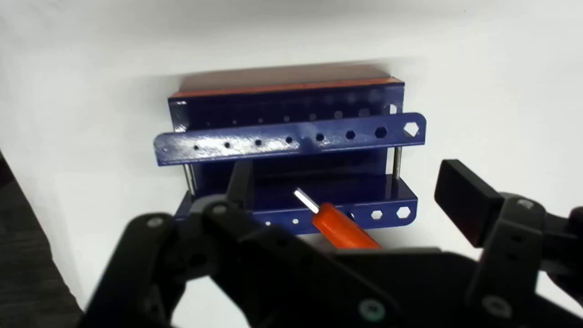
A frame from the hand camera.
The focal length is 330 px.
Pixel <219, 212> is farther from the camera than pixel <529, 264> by 2.9 cm.
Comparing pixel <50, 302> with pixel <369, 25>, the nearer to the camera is pixel <369, 25>.
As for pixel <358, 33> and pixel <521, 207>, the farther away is pixel <358, 33>.
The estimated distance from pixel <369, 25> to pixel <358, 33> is 1.2 cm.
